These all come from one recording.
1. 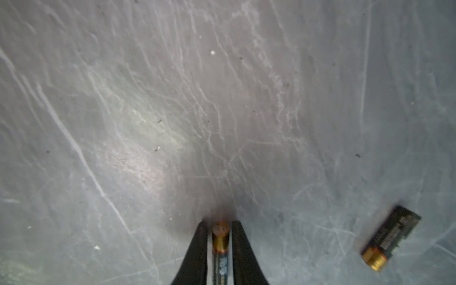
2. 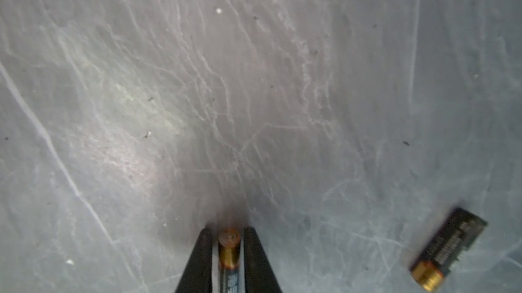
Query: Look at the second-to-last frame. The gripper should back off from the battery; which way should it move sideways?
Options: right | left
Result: left
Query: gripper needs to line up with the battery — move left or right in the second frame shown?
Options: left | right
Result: right
